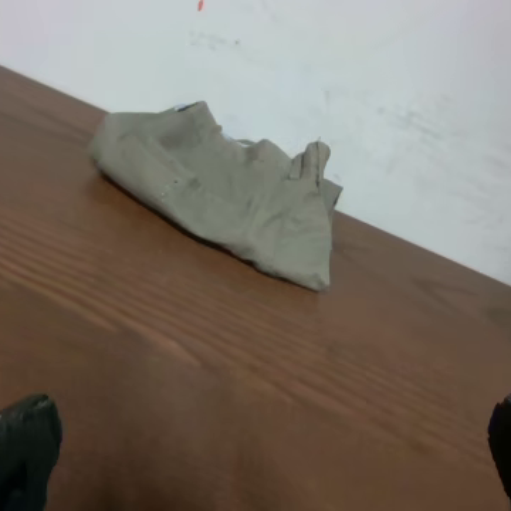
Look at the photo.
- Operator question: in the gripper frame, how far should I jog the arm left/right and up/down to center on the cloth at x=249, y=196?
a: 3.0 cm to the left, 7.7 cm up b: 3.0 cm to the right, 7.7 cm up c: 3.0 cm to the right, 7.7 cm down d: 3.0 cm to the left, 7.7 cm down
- d
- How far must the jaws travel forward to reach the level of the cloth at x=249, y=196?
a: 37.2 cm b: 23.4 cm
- a
